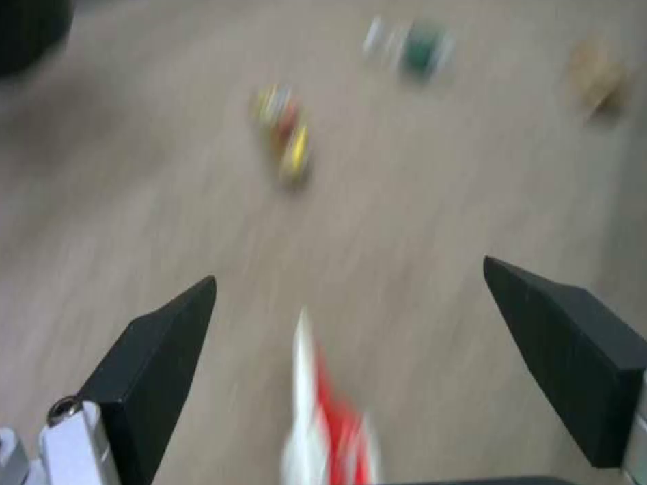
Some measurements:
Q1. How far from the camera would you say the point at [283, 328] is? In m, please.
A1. Around 0.368 meters.

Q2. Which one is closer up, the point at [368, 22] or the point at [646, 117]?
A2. The point at [646, 117].

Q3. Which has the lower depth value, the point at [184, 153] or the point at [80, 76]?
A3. The point at [184, 153].

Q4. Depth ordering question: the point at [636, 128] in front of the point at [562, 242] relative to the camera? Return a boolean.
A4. False

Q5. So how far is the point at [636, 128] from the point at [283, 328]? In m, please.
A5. Around 0.670 meters.

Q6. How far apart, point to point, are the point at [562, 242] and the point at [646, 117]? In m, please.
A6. Around 0.357 meters.

